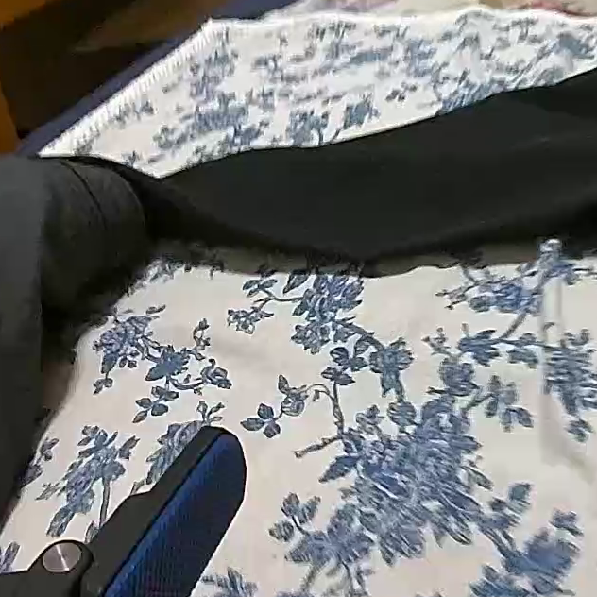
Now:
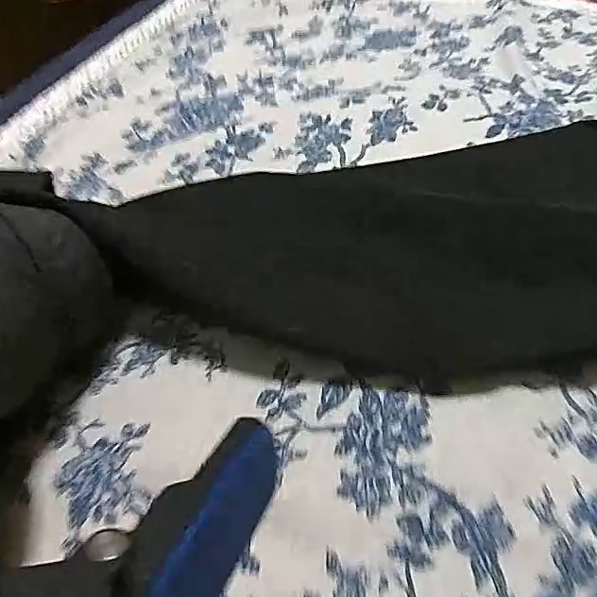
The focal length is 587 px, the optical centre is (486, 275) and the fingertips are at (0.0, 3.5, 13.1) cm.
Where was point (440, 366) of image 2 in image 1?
[372, 255]
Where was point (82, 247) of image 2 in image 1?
[125, 190]
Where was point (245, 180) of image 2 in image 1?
[244, 153]
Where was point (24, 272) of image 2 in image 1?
[84, 198]
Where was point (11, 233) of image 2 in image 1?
[75, 175]
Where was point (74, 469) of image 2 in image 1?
[109, 335]
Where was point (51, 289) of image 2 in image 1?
[102, 213]
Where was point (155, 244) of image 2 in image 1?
[179, 189]
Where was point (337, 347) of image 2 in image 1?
[304, 245]
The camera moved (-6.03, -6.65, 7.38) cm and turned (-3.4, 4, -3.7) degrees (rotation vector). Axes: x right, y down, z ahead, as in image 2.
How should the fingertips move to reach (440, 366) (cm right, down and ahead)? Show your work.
In image 1: (372, 255)
Lens distortion: small
Corrected for the turn = (372, 255) rotated by (3.4, -4, 3.7) degrees = (331, 211)
Disparity in y = 211 − 366 = -155 px
Pixels from centre = 211 − 275 = -64 px
Depth = (focal length × move down − pixels from centre × move ahead) / disparity = (587 × (-6.65) − (-64) × 7.38) / (-155) = (-3903.55 − (-472.32)) / (-155) = -3431.23 / (-155) = 22.1 cm
Right of the camera = (x − centre x) × depth / focal length = (440 − 486) × 22.1 / 587 = -1.7 cm
Down from the camera = (y − centre y) × depth / focal length = (366 − 275) × 22.1 / 587 = 3.4 cm
Offset = (right, down, depth) − fingertips = (-1.7, 3.4, 22.1) − (0.0, 3.5, 13.1) = (-1.7, -0.1, 9.0) cm
Would the fingertips close on that exact spot? no
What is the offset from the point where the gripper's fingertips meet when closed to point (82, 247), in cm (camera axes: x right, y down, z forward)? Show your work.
In image 1: (125, 190)
Lens distortion: too large to triangulate
Depth by eye ≈ 18.6 cm
Right of the camera ≈ -15.5 cm
Down from the camera ≈ -1.1 cm
Offset = (right, down, depth) − fingertips = (-15.5, -1.1, 18.6) − (0.0, 3.5, 13.1) = (-15.5, -4.6, 5.5) cm
Would the fingertips close on that exact spot? no
